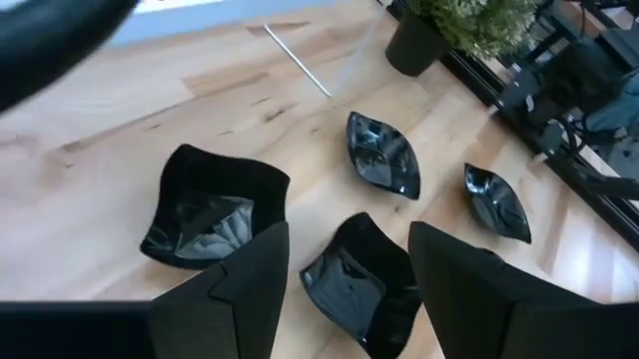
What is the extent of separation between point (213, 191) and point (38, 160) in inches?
4.64

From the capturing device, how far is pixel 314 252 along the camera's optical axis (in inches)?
10.68

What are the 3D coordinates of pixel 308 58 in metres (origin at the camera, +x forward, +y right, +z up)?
(0.402, -0.017, 0.155)

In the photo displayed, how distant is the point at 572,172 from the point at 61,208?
2.127ft

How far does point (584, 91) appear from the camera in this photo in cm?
44.8

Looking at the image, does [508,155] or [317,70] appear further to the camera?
[508,155]

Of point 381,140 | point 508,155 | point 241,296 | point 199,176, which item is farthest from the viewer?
point 508,155

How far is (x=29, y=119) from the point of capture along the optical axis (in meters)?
0.229

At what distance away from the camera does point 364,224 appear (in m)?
0.261

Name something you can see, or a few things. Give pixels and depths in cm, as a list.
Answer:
- wavy-edged square plate (364, 284): 26.2 cm

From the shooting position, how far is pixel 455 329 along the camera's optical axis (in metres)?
0.078

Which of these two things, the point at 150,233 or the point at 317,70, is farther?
the point at 317,70

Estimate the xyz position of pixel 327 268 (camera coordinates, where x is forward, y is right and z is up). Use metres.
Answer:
(0.254, 0.005, -0.068)

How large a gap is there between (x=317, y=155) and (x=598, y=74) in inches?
15.84

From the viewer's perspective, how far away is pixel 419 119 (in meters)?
0.440

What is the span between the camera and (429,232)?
0.095 m

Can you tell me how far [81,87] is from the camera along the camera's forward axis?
0.847 feet

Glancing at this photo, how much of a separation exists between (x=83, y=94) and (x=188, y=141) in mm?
87
